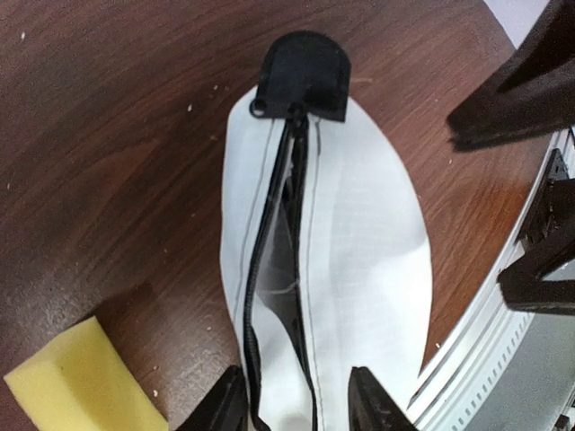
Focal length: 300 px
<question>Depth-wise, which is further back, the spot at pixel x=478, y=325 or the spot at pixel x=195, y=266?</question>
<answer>I think the spot at pixel x=478, y=325.</answer>
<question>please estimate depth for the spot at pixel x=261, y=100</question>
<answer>Its depth is about 9.6 centimeters.</answer>
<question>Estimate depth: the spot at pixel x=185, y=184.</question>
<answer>Roughly 17.0 centimeters.</answer>
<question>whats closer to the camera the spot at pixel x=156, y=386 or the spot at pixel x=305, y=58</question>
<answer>It's the spot at pixel x=305, y=58.</answer>
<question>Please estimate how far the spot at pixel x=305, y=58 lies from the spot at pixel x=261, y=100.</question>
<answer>~2.2 centimeters</answer>
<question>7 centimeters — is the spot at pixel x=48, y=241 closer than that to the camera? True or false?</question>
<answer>False</answer>
